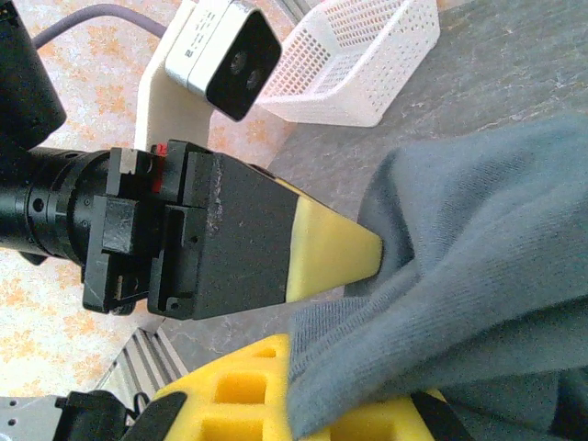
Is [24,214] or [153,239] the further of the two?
[24,214]

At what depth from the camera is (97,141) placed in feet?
2.011

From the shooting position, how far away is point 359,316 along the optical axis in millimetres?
73

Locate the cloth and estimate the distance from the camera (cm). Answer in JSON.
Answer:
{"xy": [478, 258], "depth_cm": 6.5}

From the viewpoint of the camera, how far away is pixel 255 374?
0.232 feet

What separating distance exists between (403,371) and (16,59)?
175 millimetres

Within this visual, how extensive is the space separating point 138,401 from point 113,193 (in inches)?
18.08

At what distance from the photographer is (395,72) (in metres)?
0.510

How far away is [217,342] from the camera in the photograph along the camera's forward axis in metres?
0.506

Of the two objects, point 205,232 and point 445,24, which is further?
point 445,24

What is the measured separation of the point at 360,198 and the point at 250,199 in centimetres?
35.8

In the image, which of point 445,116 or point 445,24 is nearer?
point 445,116

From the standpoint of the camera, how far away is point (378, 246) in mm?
139

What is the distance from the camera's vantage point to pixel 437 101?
47.6cm

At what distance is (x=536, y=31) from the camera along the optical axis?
427 mm

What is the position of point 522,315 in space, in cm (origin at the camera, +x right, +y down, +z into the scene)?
(4.2, 1.8, 6.7)

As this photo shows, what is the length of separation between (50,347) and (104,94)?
45.0cm

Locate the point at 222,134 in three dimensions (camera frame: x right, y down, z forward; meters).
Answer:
(-0.154, -0.170, 0.737)
